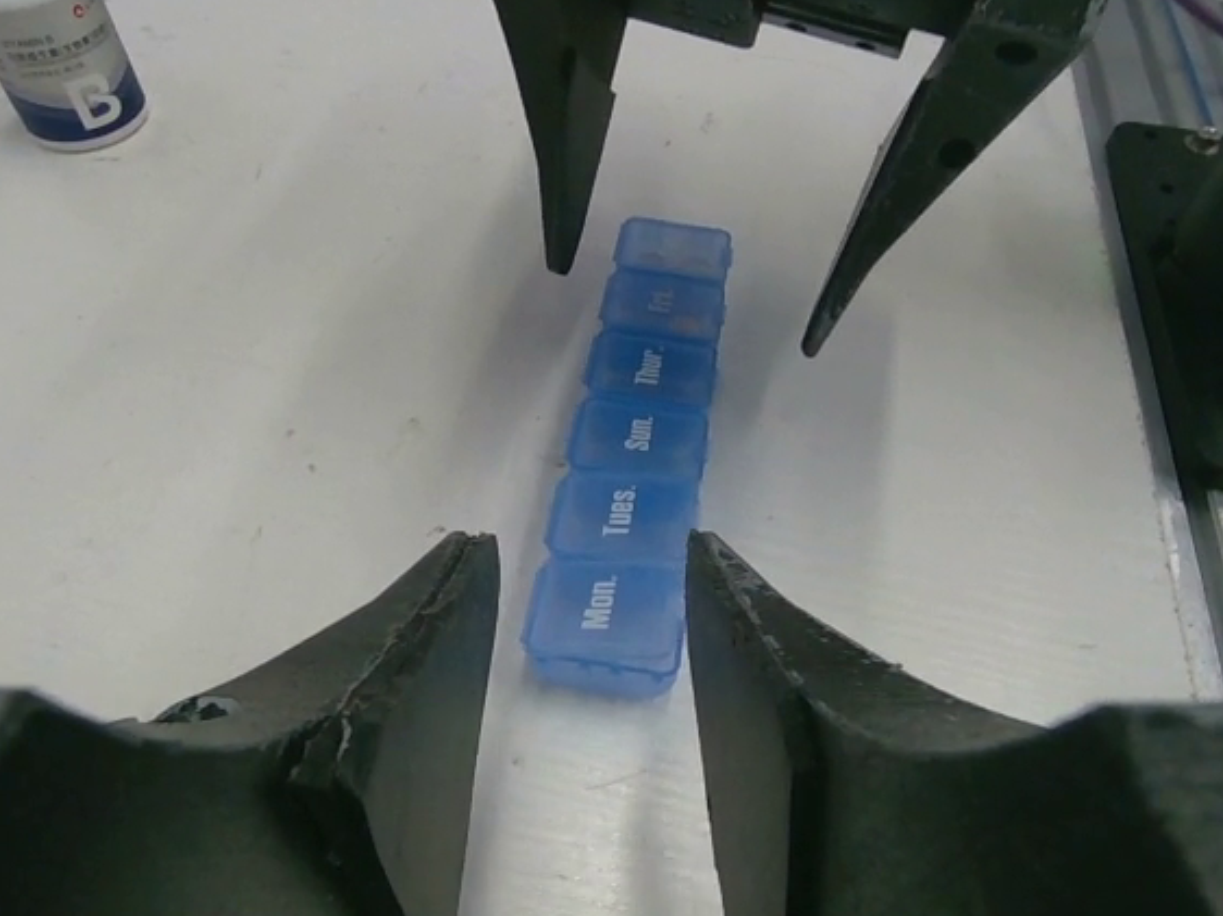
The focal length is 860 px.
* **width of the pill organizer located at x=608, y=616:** 3.9 cm.
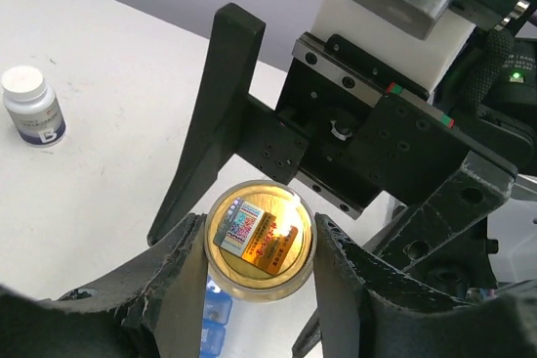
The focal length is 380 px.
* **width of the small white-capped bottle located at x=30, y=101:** 5.0 cm.
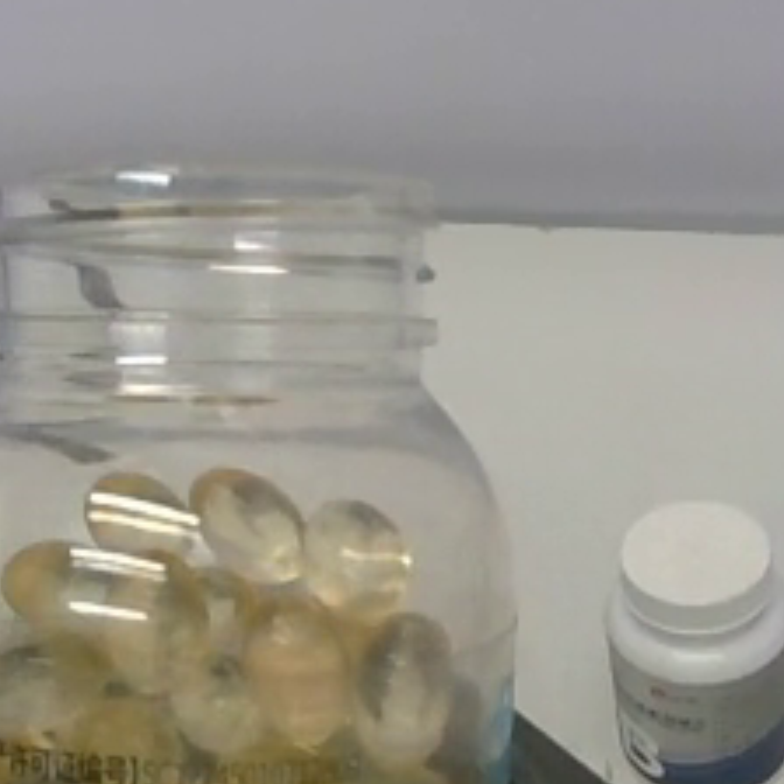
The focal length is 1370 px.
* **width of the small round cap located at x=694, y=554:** 3.8 cm.
